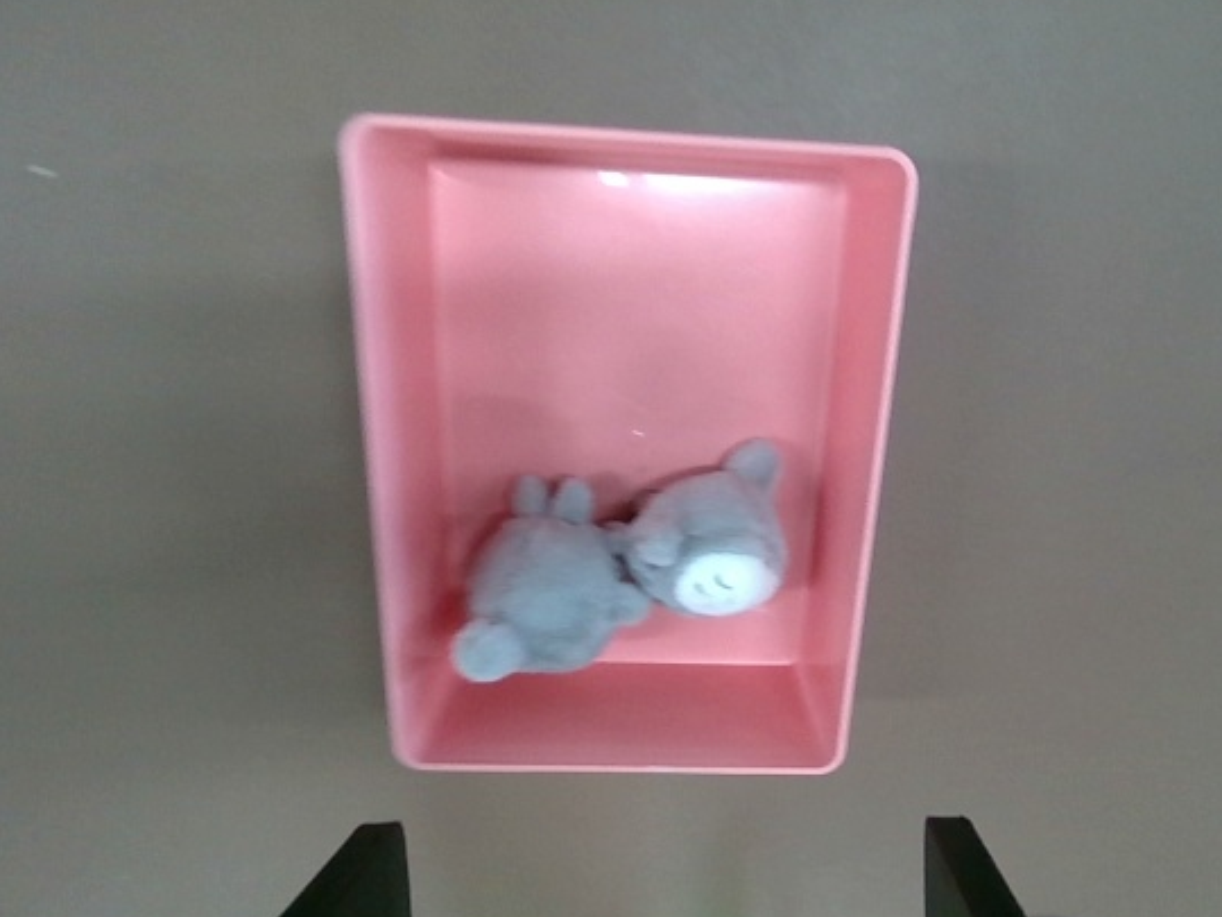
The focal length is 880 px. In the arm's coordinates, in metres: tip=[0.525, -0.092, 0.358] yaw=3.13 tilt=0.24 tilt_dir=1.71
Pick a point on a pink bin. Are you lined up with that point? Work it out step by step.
Pink bin: pixel (600, 306)
Going straight down, the gripper lands at: (673, 401)
Offset right in the image ≈ -0.039 m
Offset up in the image ≈ 0.055 m
Image right, in the arm's axes = (cos(yaw), sin(yaw)) = (cos(3.13), sin(3.13)) = (-1.000, 0.012)
Image up, in the arm's axes = (-sin(yaw), cos(yaw)) = (-0.012, -1.000)
Move = offset right × image right + offset up × image up = -0.039 × (-1.000, 0.012) + 0.055 × (-0.012, -1.000) = (0.038, -0.055) m
New position = tip + move = (0.525, -0.092) + (0.038, -0.055) = (0.563, -0.147) m
Distance to move = √(0.038² + (-0.055)²) = 0.067 m
Lined up (within 0.02 m)? 0.067 ≥ 0.02, so no
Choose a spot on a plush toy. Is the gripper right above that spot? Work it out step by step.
Plush toy: pixel (551, 596)
Going straight down, the gripper lands at: (673, 401)
Offset right in the image ≈ -0.069 m
Offset up in the image ≈ -0.091 m
Image right, in the arm's axes = (cos(yaw), sin(yaw)) = (cos(3.13), sin(3.13)) = (-1.000, 0.012)
Image up, in the arm's axes = (-sin(yaw), cos(yaw)) = (-0.012, -1.000)
Move = offset right × image right + offset up × image up = -0.069 × (-1.000, 0.012) + (-0.091) × (-0.012, -1.000) = (0.070, 0.090) m
New position = tip + move = (0.525, -0.092) + (0.070, 0.090) = (0.595, -0.002) m
Distance to move = √(0.070² + 0.090²) = 0.114 m
Lined up (within 0.02 m)? 0.114 ≥ 0.02, so no
